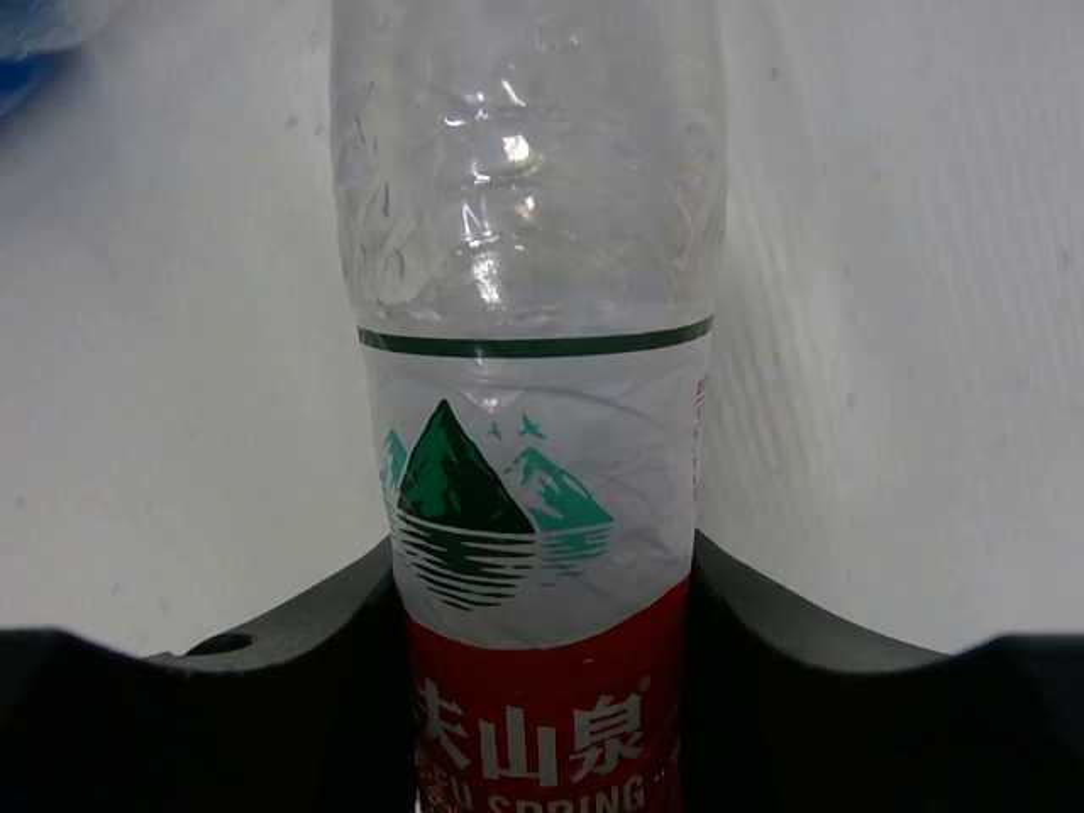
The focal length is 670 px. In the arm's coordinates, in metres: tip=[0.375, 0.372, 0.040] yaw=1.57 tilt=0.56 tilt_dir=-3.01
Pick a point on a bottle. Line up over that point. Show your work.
Bottle: at (529, 151)
Going straight down, the gripper lands at: (549, 497)
Error right in the image ~ 0.002 m
Error up in the image ~ 0.069 m
Image right, in the arm's axes = (cos(yaw), sin(yaw)) = (cos(1.57), sin(1.57)) = (0.001, 1.000)
Image up, in the arm's axes = (-sin(yaw), cos(yaw)) = (-1.000, 0.001)
Move = error right * image right + error up * image up = 0.002 * (0.001, 1.000) + 0.069 * (-1.000, 0.001) = (-0.069, 0.002) m
Goal = tip + move = (0.375, 0.372) + (-0.069, 0.002) = (0.306, 0.374) m
Length of the move = sqrt((-0.069)**2 + 0.002**2) = 0.069 m
Lined up before moving (within 0.02 m)? 0.069 >= 0.02, so no
